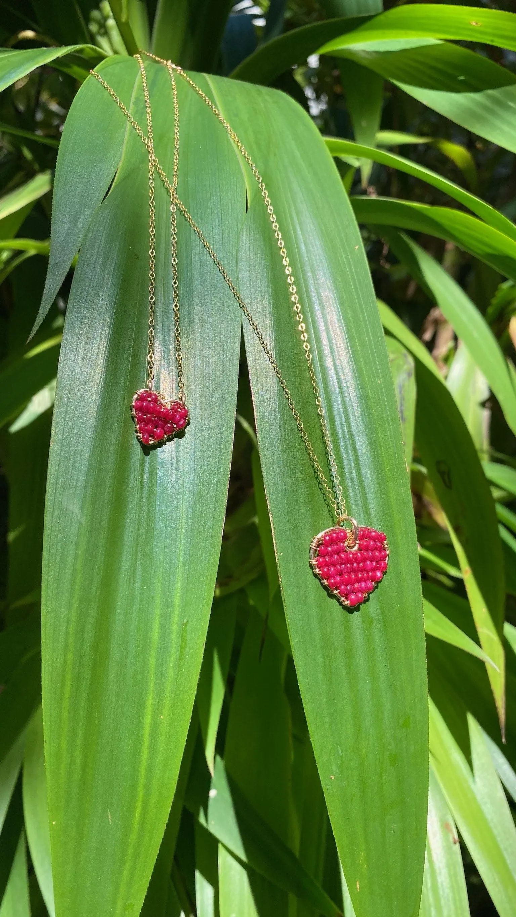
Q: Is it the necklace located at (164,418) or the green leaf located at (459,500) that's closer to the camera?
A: the necklace
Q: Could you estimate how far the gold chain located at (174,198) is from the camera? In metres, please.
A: 0.193m
